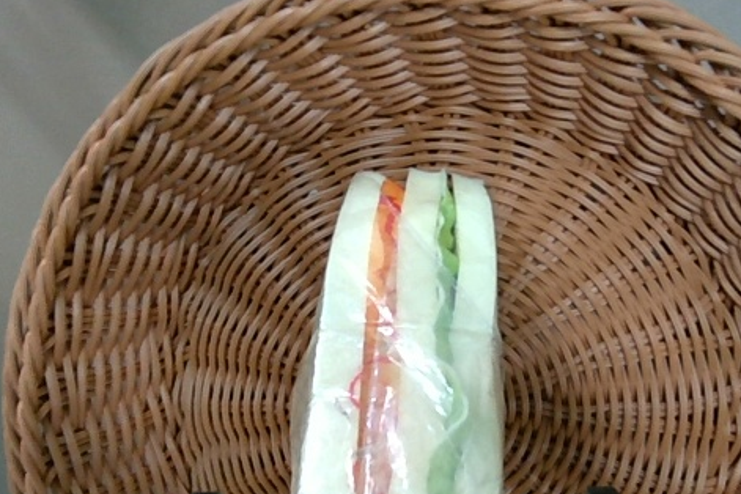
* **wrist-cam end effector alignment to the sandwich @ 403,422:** 0 cm right, 2 cm up
